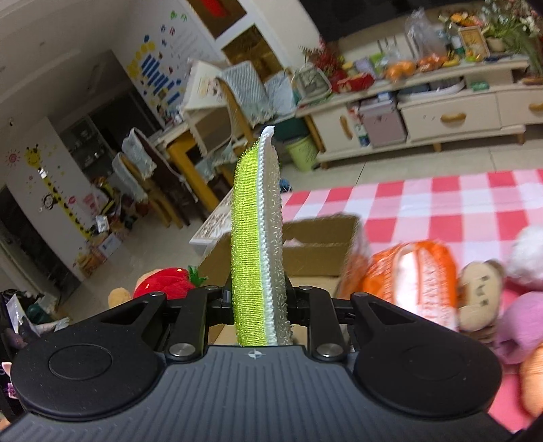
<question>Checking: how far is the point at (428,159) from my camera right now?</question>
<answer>About 98.7 centimetres.</answer>
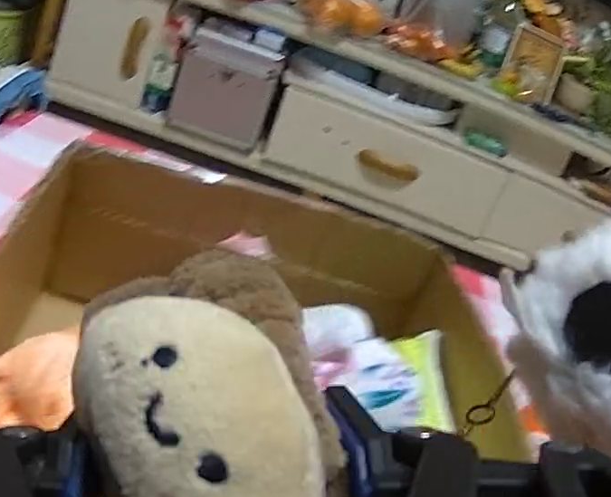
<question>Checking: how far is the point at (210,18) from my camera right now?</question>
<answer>About 133.7 centimetres.</answer>
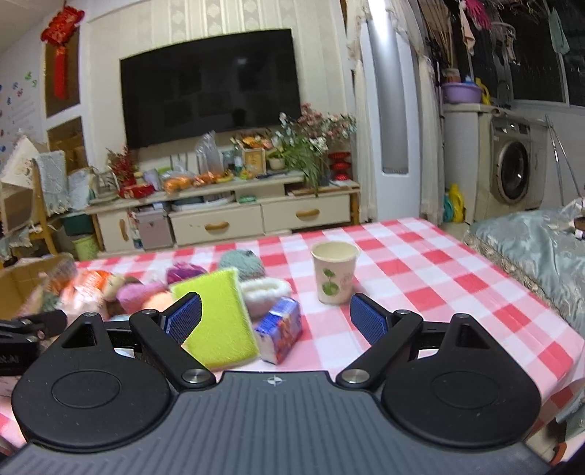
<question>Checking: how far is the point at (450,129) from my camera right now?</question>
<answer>About 153.0 centimetres.</answer>
